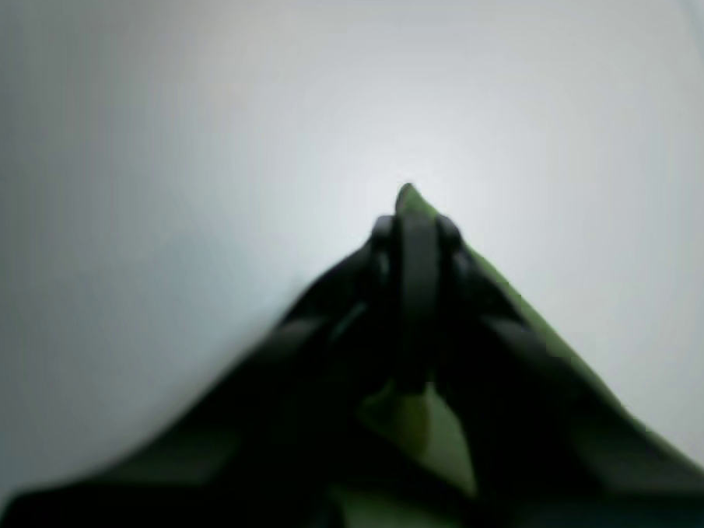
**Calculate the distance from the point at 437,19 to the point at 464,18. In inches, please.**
0.6 in

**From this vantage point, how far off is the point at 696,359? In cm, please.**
20.2 cm

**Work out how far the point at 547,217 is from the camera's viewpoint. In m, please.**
0.205 m

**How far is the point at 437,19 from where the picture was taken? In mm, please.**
220 mm

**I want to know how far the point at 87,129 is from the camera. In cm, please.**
17.2 cm

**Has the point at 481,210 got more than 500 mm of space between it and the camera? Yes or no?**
no

